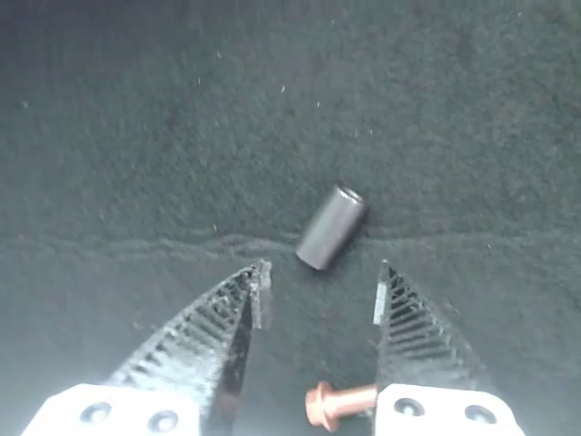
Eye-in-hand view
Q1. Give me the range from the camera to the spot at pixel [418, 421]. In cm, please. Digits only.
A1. 7.7

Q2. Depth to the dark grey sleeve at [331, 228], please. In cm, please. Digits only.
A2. 17.6

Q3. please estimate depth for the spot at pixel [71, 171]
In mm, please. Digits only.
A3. 237

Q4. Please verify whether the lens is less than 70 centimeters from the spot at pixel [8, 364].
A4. Yep.

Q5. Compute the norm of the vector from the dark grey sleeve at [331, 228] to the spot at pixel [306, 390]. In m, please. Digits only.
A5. 0.082

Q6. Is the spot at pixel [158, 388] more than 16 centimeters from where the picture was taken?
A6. Nope.

